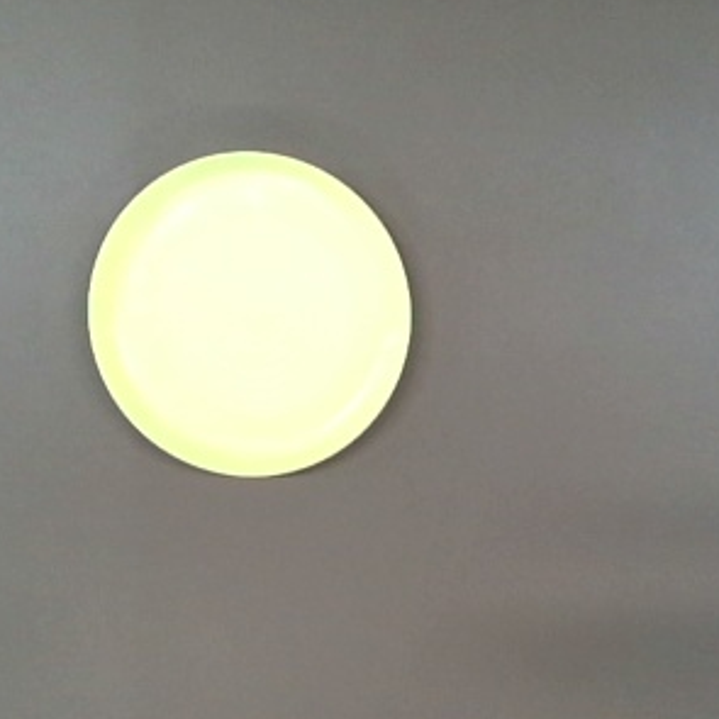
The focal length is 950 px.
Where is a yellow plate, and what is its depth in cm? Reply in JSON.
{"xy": [247, 298], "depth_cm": 55.4}
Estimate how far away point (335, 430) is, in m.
0.563
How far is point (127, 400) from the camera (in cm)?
55.5
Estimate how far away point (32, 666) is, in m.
0.593
